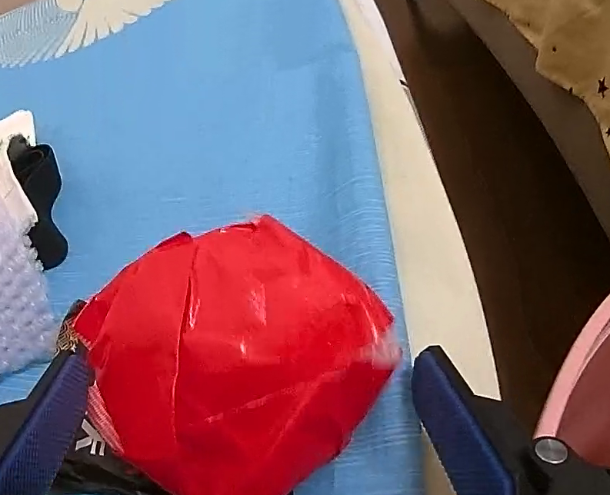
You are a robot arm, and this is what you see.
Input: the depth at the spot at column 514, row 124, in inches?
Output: 30.7 inches
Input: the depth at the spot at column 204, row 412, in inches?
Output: 3.9 inches
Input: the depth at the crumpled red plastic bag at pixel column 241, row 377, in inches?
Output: 4.0 inches
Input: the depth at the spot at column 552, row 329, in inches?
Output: 20.8 inches
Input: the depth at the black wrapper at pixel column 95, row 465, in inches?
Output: 4.6 inches
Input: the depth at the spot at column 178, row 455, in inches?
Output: 3.8 inches
